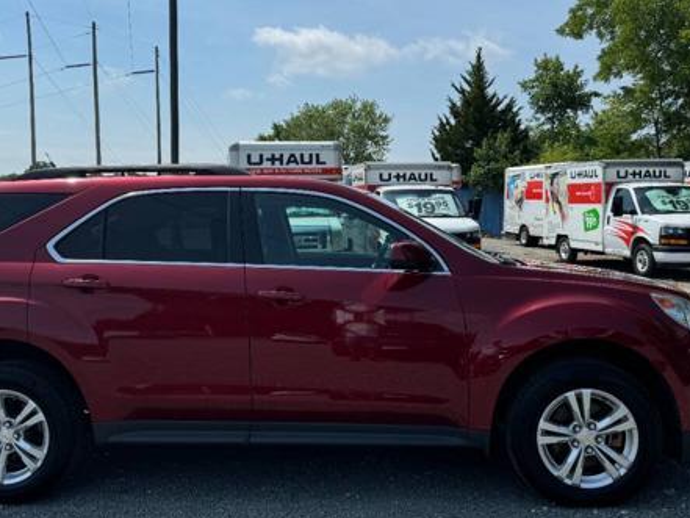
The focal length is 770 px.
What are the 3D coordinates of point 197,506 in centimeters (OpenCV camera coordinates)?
(-79, 133, 417)

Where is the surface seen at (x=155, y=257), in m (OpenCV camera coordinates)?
(-1.04, -0.01, 4.20)

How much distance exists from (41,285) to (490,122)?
164 ft

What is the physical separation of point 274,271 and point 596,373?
1769 millimetres

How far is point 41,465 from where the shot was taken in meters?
4.13

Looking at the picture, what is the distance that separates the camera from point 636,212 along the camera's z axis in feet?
52.5

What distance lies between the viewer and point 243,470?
4.70 meters

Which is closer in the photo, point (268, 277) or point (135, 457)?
point (268, 277)

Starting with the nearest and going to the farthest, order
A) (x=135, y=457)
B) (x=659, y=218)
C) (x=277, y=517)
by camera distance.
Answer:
(x=277, y=517) < (x=135, y=457) < (x=659, y=218)

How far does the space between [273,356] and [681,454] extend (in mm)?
2197

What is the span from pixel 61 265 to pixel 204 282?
2.62 ft

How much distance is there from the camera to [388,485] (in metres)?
4.46

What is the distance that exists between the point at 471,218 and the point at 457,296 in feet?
40.3

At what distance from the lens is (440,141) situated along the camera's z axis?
5507 cm

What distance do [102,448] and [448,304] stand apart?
8.52ft

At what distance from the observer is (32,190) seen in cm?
438

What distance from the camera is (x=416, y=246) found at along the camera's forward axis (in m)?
4.06

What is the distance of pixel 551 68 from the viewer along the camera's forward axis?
49.3m

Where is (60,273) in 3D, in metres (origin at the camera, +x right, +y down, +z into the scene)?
(-1.55, 0.08, 4.14)

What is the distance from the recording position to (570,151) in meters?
41.3

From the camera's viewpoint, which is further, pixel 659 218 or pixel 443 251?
pixel 659 218

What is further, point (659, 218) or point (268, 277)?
point (659, 218)

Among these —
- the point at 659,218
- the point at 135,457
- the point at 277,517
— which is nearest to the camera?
the point at 277,517
